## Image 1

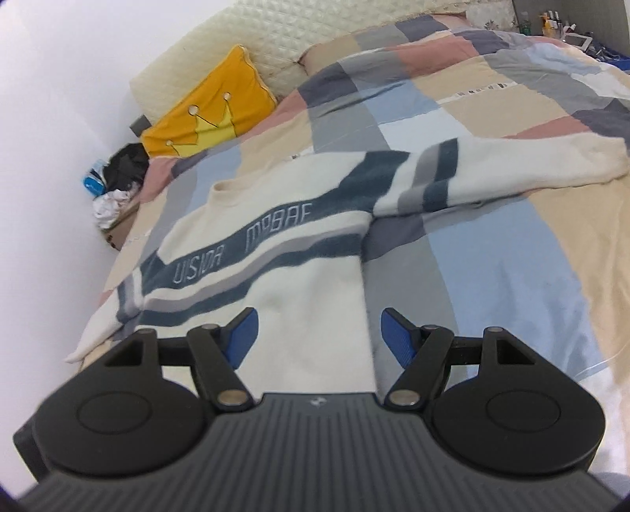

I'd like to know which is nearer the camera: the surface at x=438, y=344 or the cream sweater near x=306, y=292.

That would be the surface at x=438, y=344.

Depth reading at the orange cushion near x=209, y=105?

I'd estimate 1.053 m.

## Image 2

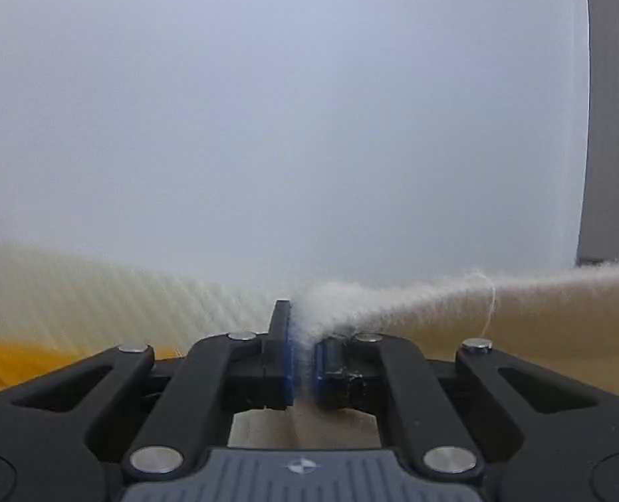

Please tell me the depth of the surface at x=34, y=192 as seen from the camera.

Looks like 1.407 m.

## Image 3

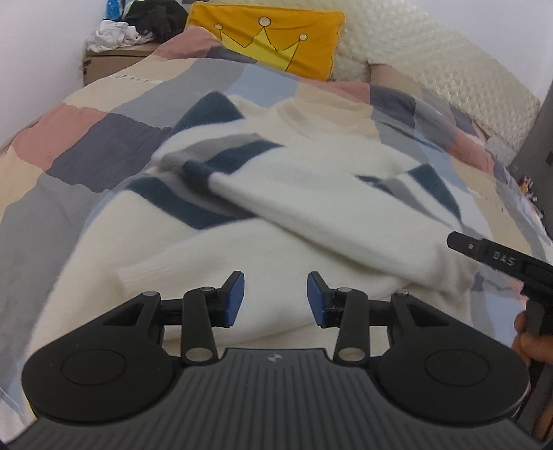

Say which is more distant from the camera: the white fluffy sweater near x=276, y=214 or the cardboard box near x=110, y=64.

Farther: the cardboard box

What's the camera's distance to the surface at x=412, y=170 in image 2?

Depth: 1.539 m.

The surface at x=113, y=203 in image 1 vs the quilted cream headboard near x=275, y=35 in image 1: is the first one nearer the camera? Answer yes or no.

no

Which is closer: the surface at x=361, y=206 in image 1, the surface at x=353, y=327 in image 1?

The surface at x=353, y=327 in image 1, it seems.

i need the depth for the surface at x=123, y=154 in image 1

1.279 m from the camera.

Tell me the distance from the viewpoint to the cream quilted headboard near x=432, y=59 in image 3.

About 0.878 m from the camera.

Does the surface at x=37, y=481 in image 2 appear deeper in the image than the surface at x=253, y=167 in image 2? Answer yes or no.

no

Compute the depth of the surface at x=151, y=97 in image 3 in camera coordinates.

It's about 0.502 m away.

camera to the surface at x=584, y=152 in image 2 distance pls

It's about 1.576 m away.

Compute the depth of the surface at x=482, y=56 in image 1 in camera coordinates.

Roughly 0.654 m from the viewpoint.

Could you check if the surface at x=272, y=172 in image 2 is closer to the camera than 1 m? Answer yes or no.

no

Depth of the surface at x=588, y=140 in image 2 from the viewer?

Roughly 1.557 m from the viewpoint.

